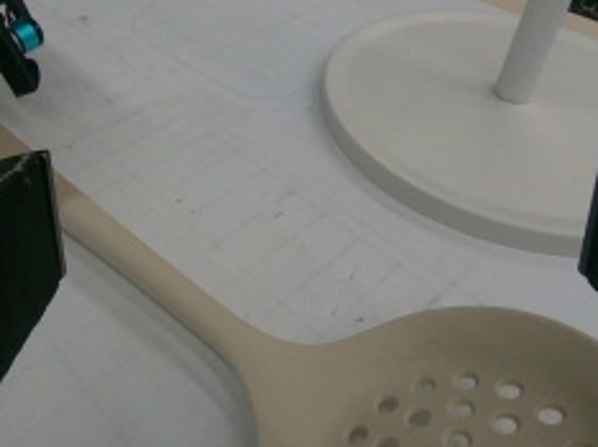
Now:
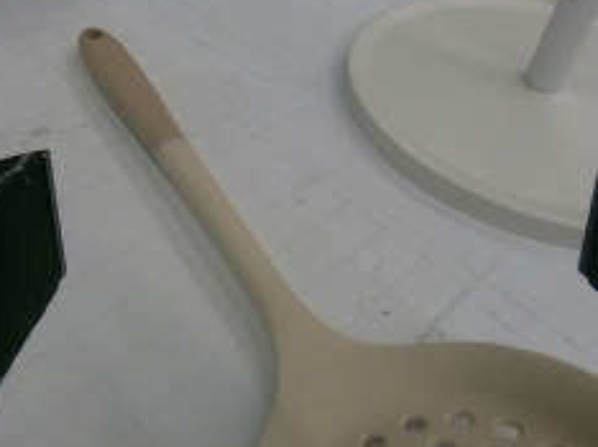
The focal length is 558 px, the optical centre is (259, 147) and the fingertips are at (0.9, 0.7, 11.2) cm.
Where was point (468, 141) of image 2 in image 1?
[440, 152]
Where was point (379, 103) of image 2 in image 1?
[354, 117]
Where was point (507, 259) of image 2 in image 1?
[478, 265]
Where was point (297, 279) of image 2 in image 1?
[276, 290]
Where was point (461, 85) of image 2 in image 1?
[433, 98]
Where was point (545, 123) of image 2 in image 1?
[514, 133]
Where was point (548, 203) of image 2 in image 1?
[518, 210]
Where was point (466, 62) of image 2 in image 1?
[439, 76]
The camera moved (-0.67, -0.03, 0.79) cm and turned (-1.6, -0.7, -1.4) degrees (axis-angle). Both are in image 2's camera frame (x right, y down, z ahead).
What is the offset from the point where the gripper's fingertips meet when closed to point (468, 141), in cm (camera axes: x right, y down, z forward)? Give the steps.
In image 1: (440, 152)
Lens distortion: small
Without the rotation = (440, 152) rotated by (1.6, 0.7, 1.4) degrees = (448, 141)
Shift in x = 448 - 468 = -20 px
Pixels from centre = 448 - 259 = 189 px
Depth = (focal length * move right - pixels from centre * move ahead) / shift = (558 * (-0.67) - 189 * 0.79) / (-20) = (-373.86 - 149.31) / (-20) = -523.17 / (-20) = 26.2 cm
Right of the camera = (x - centre x) * depth / focal length = (468 - 259) * 26.2 / 558 = 9.8 cm
Down from the camera = (y - centre y) * depth / focal length = (141 - 147) * 26.2 / 558 = -0.3 cm
Offset = (right, down, depth) - fingertips = (9.8, -0.3, 26.2) - (0.9, 0.7, 11.2) = (8.9, -1.0, 15.0) cm
Would closing now pinch that exact spot? no
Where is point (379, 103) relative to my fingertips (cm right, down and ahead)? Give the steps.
In image 1: (354, 117)
Lens distortion: small
Without the rotation = (354, 117) rotated by (1.6, 0.7, 1.4) degrees = (362, 104)
Shift in x = 362 - 379 = -17 px
Pixels from centre = 362 - 259 = 103 px
Depth = (focal length * move right - pixels from centre * move ahead) / shift = (558 * (-0.67) - 103 * 0.79) / (-17) = (-373.86 - 81.37) / (-17) = -455.23 / (-17) = 26.8 cm
Right of the camera = (x - centre x) * depth / focal length = (379 - 259) * 26.8 / 558 = 5.8 cm
Down from the camera = (y - centre y) * depth / focal length = (103 - 147) * 26.8 / 558 = -2.1 cm
Offset = (right, down, depth) - fingertips = (5.8, -2.1, 26.8) - (0.9, 0.7, 11.2) = (4.9, -2.8, 15.6) cm
Would closing now pinch that exact spot? no
